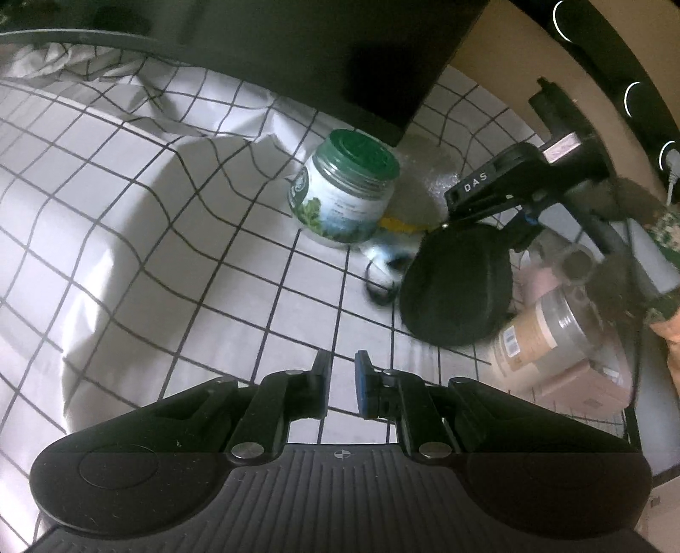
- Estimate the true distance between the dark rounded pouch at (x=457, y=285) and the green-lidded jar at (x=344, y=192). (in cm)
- 11.5 cm.
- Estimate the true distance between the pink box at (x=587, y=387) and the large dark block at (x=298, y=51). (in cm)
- 46.2 cm.
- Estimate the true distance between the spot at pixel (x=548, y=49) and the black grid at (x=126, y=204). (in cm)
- 47.3 cm.
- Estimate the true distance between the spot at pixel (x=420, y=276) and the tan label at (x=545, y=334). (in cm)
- 12.4 cm.
